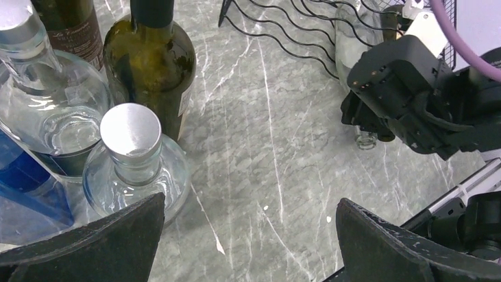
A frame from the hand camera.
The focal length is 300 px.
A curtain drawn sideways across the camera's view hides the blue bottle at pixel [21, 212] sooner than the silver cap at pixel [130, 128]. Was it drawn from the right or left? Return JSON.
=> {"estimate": "left"}
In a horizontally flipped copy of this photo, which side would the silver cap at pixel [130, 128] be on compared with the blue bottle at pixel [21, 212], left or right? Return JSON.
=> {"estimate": "left"}
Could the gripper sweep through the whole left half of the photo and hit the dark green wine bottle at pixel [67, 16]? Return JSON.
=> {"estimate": "yes"}
